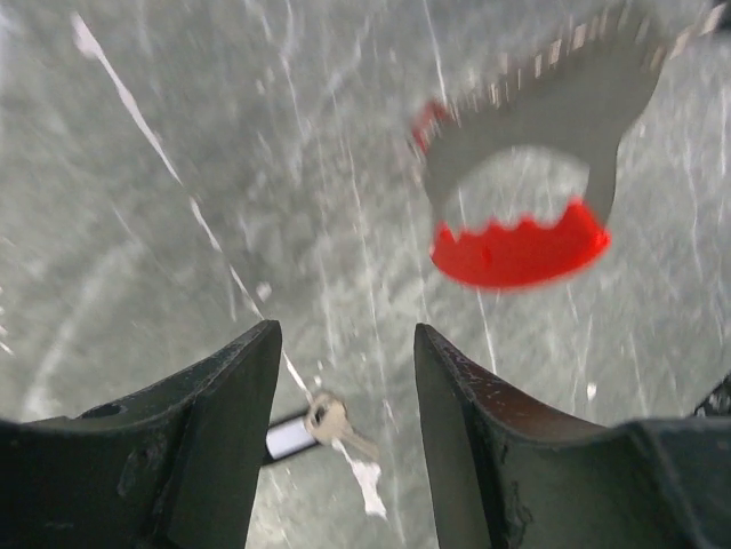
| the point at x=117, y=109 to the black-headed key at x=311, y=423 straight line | 8.0 in |
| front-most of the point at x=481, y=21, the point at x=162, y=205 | the point at x=162, y=205 |
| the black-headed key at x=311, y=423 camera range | 10.0 in |
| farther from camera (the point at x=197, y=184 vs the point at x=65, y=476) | the point at x=197, y=184 |
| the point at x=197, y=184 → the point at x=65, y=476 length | 8.7 in |
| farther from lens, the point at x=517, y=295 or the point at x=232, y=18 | the point at x=517, y=295 |
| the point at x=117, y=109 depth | 9.4 in |
